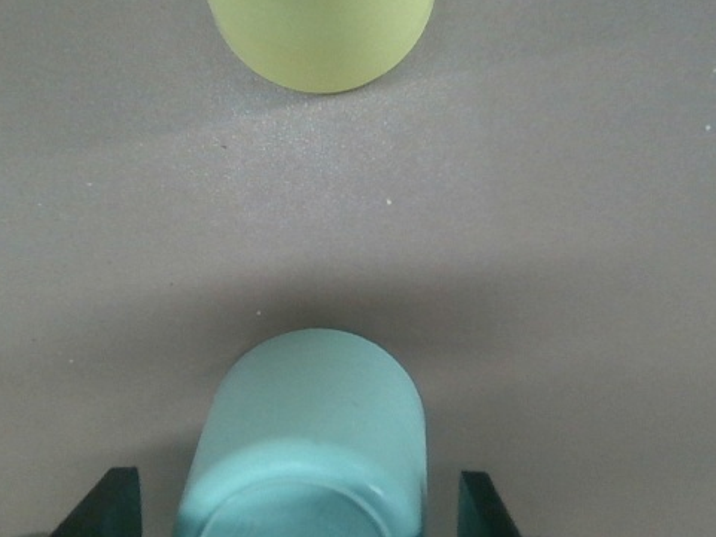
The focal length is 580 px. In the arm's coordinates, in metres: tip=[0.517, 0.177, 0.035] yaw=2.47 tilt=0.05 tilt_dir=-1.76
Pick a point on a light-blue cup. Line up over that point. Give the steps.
Light-blue cup: pixel (301, 528)
Spot straight below the gripper: (305, 488)
Error right in the image ≈ 0.003 m
Error up in the image ≈ 0.010 m, after correcting for the viewing angle (in raw pixels, the point is below the landing spot)
Image right, in the arm's axes = (cos(yaw), sin(yaw)) = (cos(2.47), sin(2.47)) = (-0.783, 0.622)
Image up, in the arm's axes = (-sin(yaw), cos(yaw)) = (-0.622, -0.783)
Move = error right × image right + error up × image up = 0.003 × (-0.783, 0.622) + 0.010 × (-0.622, -0.783) = (-0.009, -0.006) m
New position = tip + move = (0.517, 0.177) + (-0.009, -0.006) = (0.508, 0.171) m
Length of the move = √((-0.009)² + (-0.006)²) = 0.011 m
Already lined up (within 0.02 m)? 0.011 < 0.02, so yes
